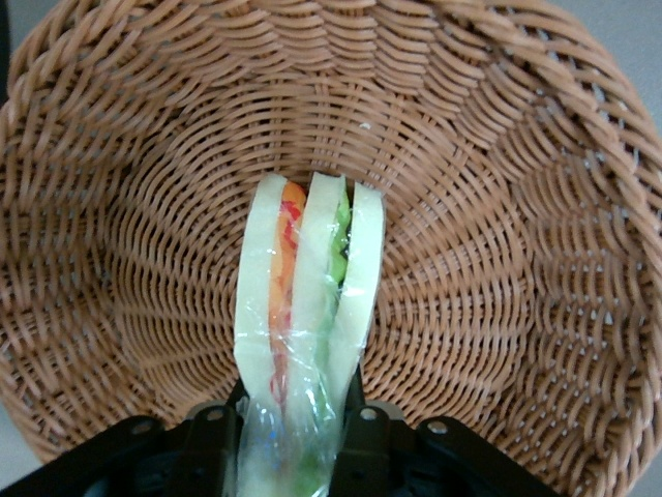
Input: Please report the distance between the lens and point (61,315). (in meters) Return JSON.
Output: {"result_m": 0.202}
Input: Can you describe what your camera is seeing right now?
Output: A black gripper is holding a sandwich in clear plastic wrapping over a round brown wicker basket.
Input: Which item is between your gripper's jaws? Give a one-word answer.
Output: Sandwich
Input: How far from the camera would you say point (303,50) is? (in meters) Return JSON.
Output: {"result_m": 0.157}
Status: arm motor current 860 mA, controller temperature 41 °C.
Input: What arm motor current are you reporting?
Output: My arm motor current is 860 mA.
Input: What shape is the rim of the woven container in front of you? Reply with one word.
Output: Round
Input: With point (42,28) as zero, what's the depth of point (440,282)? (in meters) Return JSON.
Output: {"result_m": 0.046}
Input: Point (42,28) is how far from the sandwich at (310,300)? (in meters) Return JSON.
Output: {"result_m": 0.131}
